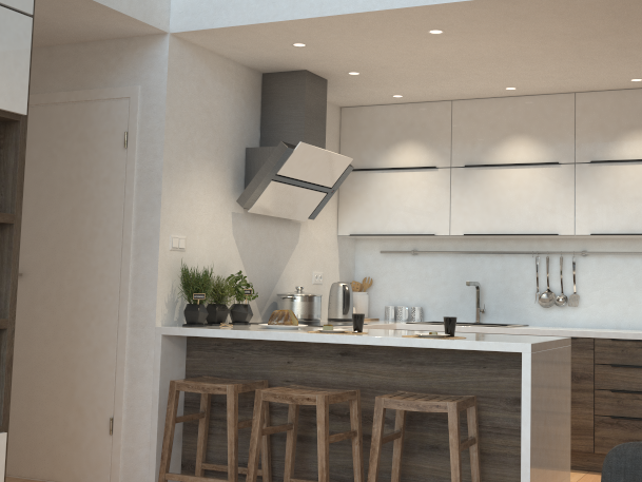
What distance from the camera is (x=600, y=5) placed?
4.22 meters

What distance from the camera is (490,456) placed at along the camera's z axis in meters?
4.29

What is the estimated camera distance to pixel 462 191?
20.9ft

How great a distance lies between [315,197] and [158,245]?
1430 mm

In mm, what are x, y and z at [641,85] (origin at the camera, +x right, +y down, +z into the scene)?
(2037, -984, 5801)

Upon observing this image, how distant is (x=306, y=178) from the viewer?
228 inches

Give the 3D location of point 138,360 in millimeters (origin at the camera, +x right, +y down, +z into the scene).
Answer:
(-943, 616, 4952)

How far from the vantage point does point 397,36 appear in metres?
4.88

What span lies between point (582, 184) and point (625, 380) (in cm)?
129

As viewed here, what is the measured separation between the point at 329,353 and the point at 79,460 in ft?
4.90

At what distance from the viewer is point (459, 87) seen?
6027 millimetres

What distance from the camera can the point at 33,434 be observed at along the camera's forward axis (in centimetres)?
524

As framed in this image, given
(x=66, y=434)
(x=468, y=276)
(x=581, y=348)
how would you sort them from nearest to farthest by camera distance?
(x=66, y=434), (x=581, y=348), (x=468, y=276)

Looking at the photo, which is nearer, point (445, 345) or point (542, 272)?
point (445, 345)

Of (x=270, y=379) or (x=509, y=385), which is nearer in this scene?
(x=509, y=385)

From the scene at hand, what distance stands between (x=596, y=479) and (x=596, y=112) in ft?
7.55

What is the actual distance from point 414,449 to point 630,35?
2353mm

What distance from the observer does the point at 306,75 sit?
5.71 meters

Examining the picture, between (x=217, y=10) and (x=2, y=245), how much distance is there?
1856mm

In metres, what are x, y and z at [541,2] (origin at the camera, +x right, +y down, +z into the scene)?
(1.01, -1.10, 4.21)

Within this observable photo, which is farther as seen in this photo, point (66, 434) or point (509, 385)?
point (66, 434)

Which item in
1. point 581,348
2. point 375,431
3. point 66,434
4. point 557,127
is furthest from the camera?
point 557,127

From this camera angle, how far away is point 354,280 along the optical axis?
7.06 meters
